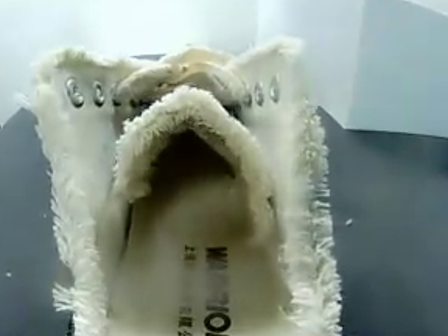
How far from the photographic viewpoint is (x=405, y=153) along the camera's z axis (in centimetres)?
27.8

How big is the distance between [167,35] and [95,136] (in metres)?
1.409

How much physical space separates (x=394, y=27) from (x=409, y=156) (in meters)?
0.122

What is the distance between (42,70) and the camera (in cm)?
8.9

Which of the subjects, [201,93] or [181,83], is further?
[181,83]

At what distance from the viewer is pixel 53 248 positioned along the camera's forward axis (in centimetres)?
15.7

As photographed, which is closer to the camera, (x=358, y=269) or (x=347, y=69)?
(x=358, y=269)

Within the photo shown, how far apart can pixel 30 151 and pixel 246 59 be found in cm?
22.3

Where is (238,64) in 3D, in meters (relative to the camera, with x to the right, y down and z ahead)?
(0.007, -0.048, 0.147)

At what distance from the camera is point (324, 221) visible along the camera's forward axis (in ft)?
0.284

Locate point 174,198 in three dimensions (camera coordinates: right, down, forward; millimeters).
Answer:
(-21, 13, 142)

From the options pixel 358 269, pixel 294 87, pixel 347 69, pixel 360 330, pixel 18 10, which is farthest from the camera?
pixel 18 10

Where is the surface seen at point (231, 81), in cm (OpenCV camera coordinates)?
(0.4, -4.1, 15.1)

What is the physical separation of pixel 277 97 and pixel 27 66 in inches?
63.87

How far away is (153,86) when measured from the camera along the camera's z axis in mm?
154

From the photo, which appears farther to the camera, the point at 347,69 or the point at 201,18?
the point at 201,18

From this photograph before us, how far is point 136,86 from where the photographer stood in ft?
0.481

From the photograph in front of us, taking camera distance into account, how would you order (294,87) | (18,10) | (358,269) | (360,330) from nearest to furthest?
(294,87) → (360,330) → (358,269) → (18,10)

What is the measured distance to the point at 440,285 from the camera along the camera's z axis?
0.143 metres

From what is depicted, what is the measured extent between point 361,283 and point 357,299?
0.011 metres

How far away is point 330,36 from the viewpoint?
317 mm

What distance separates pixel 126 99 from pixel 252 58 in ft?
0.194

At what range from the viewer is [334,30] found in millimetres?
306
